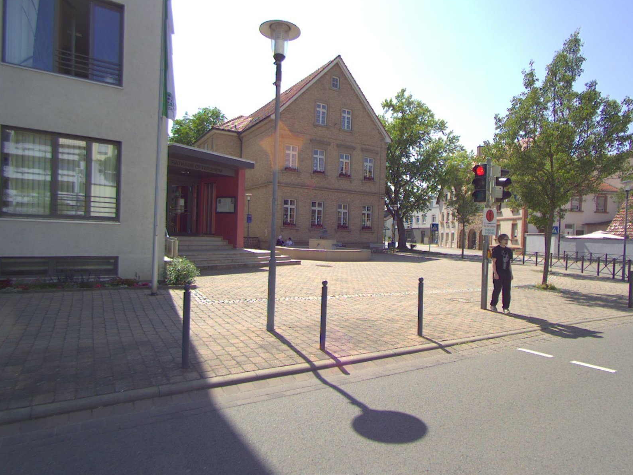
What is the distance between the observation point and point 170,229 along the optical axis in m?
18.1

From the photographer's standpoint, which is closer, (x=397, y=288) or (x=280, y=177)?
(x=397, y=288)

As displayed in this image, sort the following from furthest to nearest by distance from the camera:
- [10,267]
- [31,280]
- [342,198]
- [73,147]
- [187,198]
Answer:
[342,198], [187,198], [73,147], [10,267], [31,280]

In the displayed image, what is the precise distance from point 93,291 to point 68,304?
1.23 metres

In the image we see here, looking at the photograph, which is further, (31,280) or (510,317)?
(31,280)

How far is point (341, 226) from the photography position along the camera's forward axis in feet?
109

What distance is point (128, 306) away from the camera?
23.1ft

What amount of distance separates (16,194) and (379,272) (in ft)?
37.1

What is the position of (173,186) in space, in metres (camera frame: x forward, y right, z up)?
(20.99, -7.54, 2.63)

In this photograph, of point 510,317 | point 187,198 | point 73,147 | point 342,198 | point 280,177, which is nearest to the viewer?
point 510,317

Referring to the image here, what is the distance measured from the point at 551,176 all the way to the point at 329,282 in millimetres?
8089

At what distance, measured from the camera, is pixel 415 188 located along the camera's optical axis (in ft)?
130

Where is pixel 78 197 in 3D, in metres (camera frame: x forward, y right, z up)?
(9.89, -5.90, 0.96)

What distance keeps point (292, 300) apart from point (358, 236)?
2616 centimetres

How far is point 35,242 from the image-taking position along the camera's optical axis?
9099 mm

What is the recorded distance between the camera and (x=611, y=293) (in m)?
11.8

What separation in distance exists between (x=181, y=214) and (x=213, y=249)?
603cm

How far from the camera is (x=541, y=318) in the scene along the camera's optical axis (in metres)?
7.59

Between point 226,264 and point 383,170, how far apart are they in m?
32.0

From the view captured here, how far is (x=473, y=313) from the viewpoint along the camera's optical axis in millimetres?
7847

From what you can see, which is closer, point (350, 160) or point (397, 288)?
point (397, 288)

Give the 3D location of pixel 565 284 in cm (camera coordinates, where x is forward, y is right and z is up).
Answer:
(1359, 877, -160)

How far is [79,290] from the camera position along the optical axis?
8.06 meters
